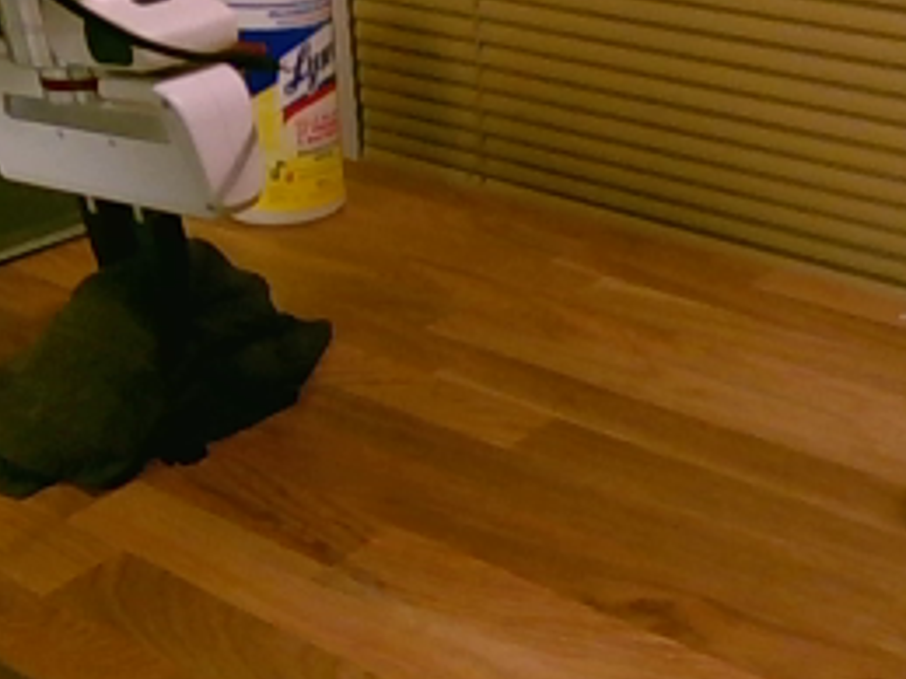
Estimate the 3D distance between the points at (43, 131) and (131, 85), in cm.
10.6
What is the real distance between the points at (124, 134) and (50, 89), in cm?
4.5
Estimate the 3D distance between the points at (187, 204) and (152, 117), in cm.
4.7
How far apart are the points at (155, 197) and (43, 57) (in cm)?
8.6
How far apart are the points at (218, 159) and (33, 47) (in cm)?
11.1
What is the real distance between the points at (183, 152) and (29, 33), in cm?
9.5
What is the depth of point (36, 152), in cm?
77.9
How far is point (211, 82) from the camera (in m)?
0.689
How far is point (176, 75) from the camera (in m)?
0.680
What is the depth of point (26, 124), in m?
0.774
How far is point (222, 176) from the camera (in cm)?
69.6
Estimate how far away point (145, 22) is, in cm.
66.9
